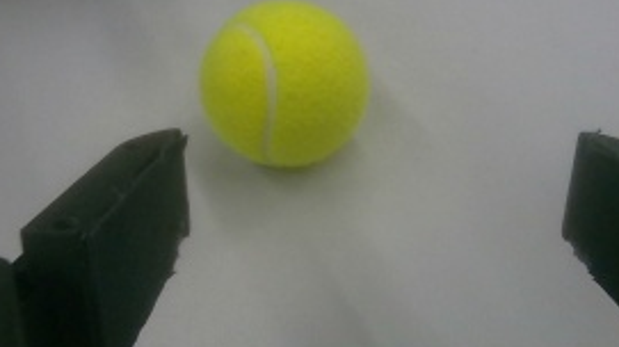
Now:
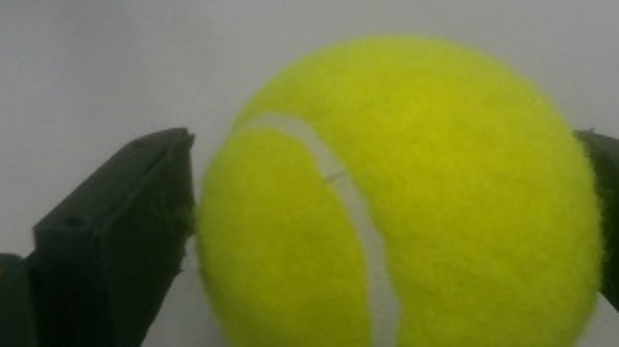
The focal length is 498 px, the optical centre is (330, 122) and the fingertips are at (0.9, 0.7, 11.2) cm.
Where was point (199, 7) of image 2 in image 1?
[185, 23]
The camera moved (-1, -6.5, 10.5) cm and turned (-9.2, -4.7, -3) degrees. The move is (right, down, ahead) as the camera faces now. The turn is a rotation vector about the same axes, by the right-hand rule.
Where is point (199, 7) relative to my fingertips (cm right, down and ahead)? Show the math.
In image 1: (185, 23)
Lens distortion: small
With the camera's turn undone = (185, 23) rotated by (9.2, 4.7, 3) degrees = (230, -67)
Shift in y = -67 − 7 = -74 px
Pixels from centre = -67 − 122 = -189 px
Depth = (focal length × move down − pixels from centre × move ahead) ÷ shift = (498 × (-6.5) − (-189) × 10.5) ÷ (-74) = (-3237 − (-1984.5)) ÷ (-74) = -1252.5 ÷ (-74) = 16.9 cm
Right of the camera = (x − centre x) × depth ÷ focal length = (199 − 330) × 16.9 ÷ 498 = -4.4 cm
Down from the camera = (y − centre y) × depth ÷ focal length = (7 − 122) × 16.9 ÷ 498 = -3.9 cm
Offset = (right, down, depth) − fingertips = (-4.4, -3.9, 16.9) − (0.9, 0.7, 11.2) = (-5.3, -4.6, 5.7) cm
If I closed now, would that point be between the fingertips? no
